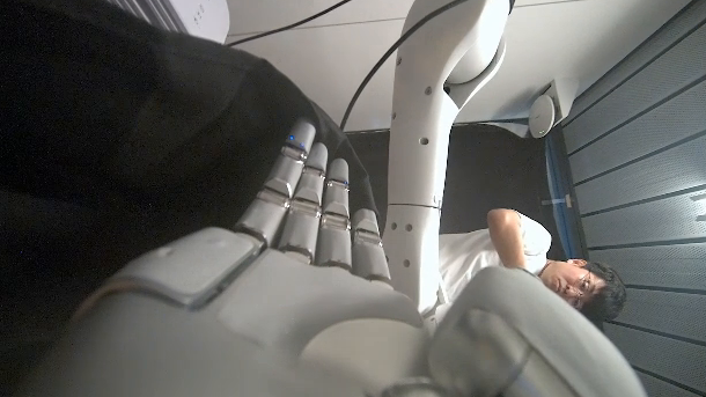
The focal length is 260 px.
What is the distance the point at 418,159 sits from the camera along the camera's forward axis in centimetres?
27.3

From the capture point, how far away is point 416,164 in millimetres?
273

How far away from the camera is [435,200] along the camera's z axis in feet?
0.873

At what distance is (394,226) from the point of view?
273mm

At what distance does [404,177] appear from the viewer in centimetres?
27.7

